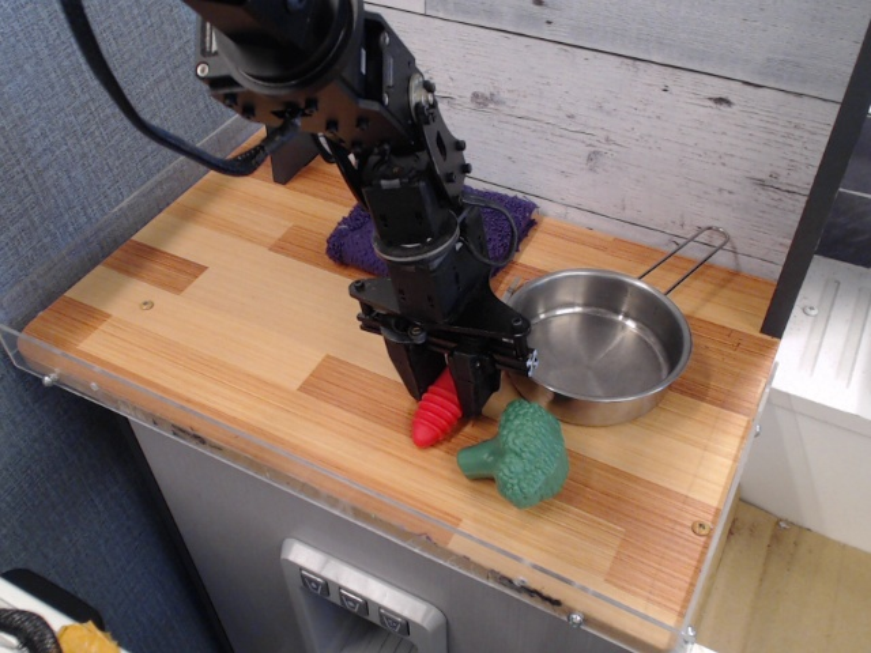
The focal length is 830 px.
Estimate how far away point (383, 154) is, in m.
0.362
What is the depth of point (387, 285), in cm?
42.4
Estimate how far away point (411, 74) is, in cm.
31.9
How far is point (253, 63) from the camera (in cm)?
25.2
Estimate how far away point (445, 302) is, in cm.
38.4
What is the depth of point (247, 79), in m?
0.259
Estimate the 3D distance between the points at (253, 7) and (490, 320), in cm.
19.8
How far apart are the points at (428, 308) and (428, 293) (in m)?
0.010
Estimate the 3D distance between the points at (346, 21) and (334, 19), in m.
0.006
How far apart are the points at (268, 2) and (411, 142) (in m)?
0.105
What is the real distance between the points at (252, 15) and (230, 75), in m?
0.048
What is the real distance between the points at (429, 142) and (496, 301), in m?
0.096
